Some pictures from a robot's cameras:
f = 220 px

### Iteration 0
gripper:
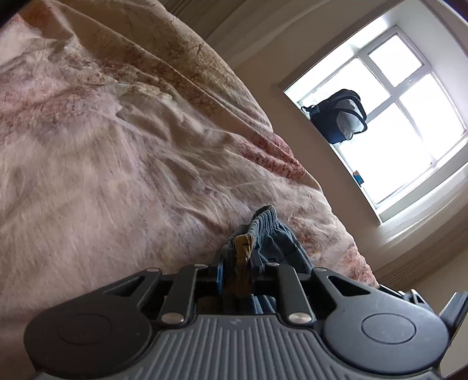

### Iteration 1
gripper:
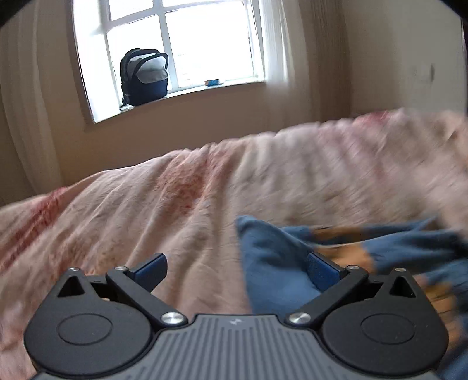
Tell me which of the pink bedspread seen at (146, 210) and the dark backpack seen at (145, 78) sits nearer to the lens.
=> The pink bedspread.
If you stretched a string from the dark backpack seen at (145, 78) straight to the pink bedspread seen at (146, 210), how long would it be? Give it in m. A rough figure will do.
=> 1.53 m.
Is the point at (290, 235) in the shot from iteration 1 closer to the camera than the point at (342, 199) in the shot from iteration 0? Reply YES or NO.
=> YES.
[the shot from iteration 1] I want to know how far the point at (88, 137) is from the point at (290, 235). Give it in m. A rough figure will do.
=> 1.76 m.
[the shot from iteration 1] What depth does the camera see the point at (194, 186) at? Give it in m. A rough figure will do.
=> 0.26 m.
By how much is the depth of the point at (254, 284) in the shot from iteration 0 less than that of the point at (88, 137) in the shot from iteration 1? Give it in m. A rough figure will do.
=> 1.25 m.
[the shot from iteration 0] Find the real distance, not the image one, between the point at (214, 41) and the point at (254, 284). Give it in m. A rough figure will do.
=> 1.99 m.
